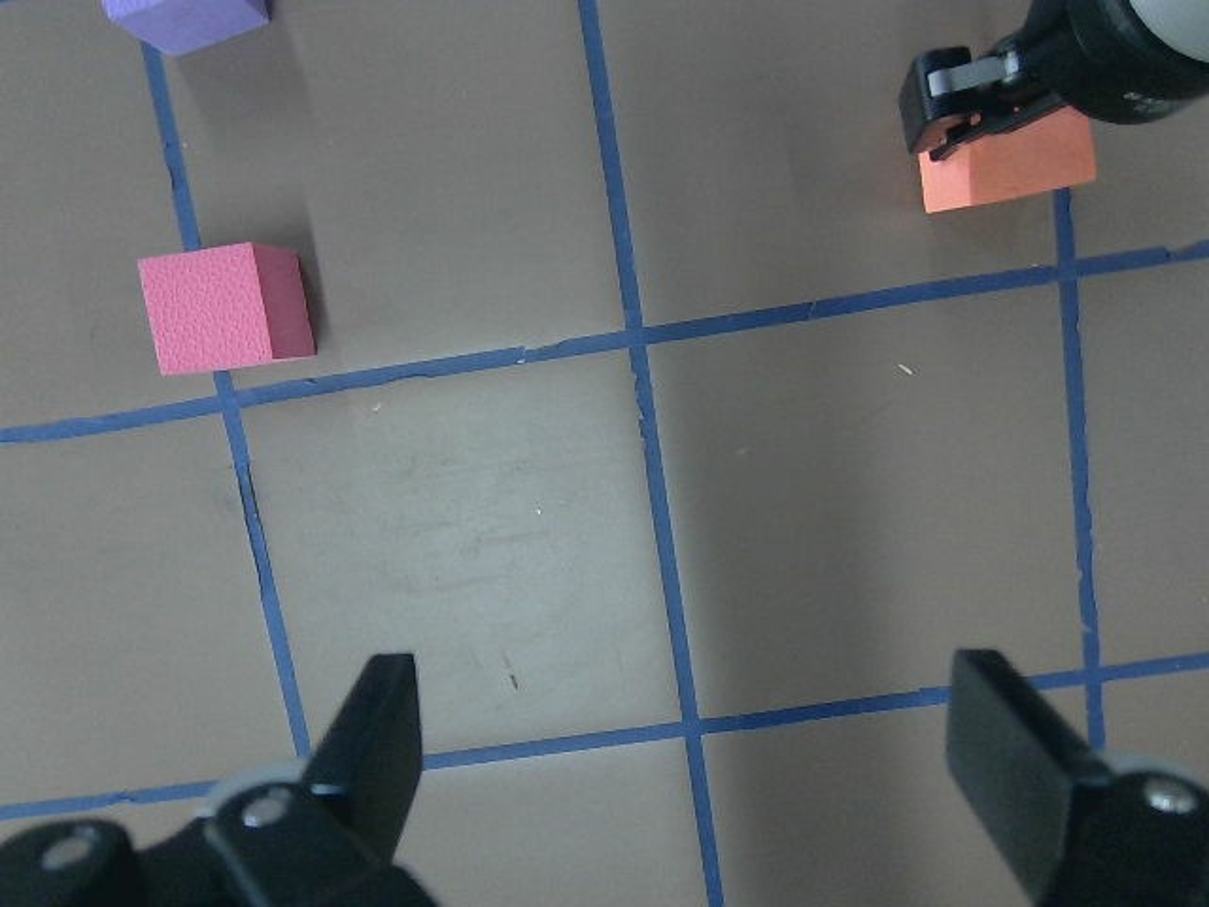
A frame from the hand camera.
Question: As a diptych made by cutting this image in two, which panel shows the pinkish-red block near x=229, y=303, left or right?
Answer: left

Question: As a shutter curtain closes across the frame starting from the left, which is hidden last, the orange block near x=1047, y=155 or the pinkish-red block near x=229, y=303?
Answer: the orange block

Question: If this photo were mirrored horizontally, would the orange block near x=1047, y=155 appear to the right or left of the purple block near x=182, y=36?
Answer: left

